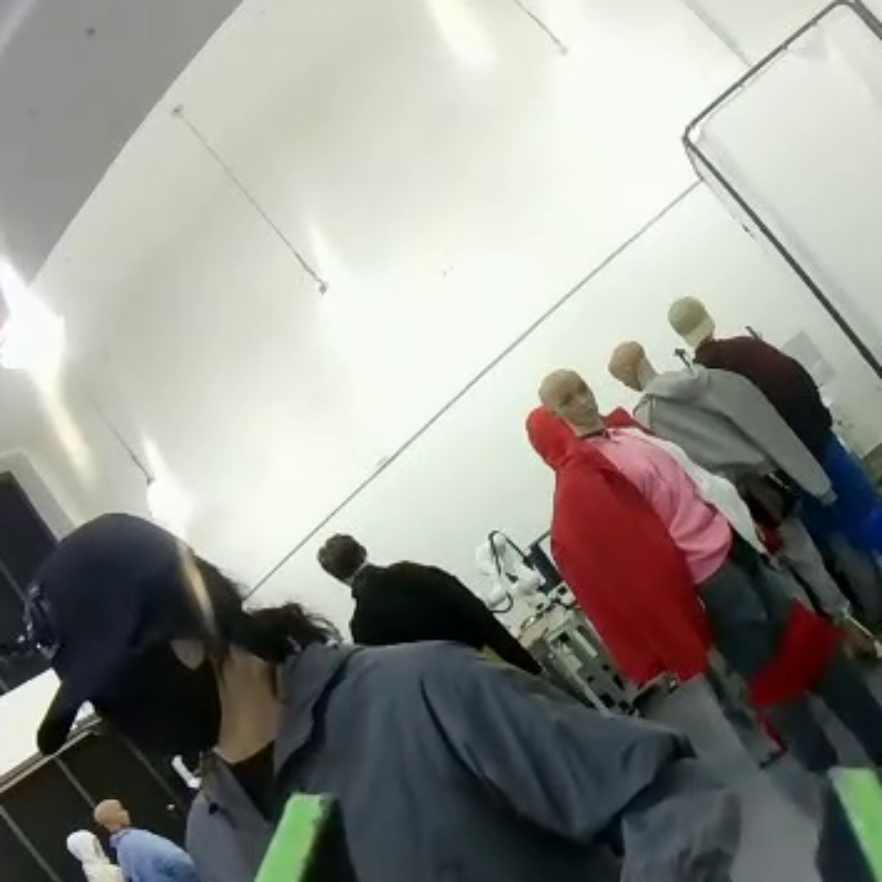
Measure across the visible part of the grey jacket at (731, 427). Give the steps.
Actual size ≈ 77.6 cm
Edge pixels: (657, 376), (829, 495)
Apparent size = √((829 − 657)² + (495 − 376)²) = 209 px
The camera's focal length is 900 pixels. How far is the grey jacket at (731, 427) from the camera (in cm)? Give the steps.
Depth = focal length × actual size / apparent size = 900 × 77.6 / 209 = 334.2 cm
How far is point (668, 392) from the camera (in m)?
3.193
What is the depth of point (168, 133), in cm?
472.5
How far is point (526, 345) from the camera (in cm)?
467.0
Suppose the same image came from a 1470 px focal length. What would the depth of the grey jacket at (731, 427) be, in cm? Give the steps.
Depth = focal length × actual size / apparent size = 1470 × 77.6 / 209 = 545.8 cm
